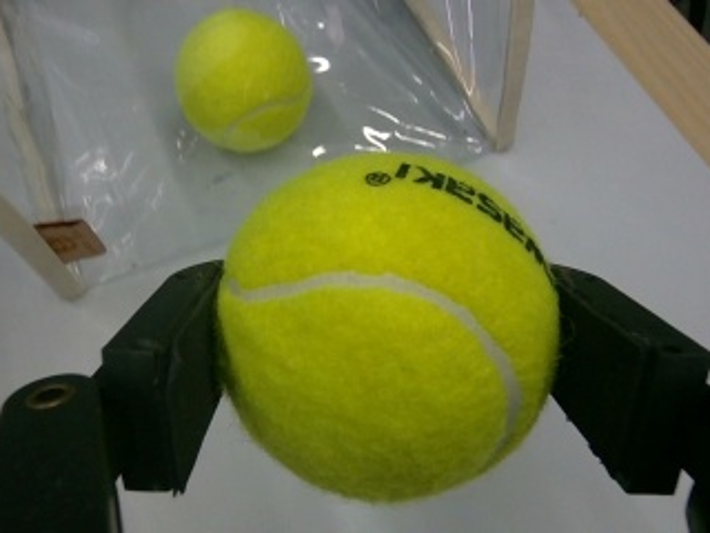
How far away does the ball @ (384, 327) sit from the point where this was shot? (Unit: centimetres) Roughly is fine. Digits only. 7
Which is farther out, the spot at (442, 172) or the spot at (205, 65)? spot at (205, 65)
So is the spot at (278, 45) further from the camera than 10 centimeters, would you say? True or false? true
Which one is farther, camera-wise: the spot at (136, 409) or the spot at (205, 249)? spot at (205, 249)
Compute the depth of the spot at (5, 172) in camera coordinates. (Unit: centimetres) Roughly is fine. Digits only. 25
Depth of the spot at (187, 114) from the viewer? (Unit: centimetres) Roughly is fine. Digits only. 23
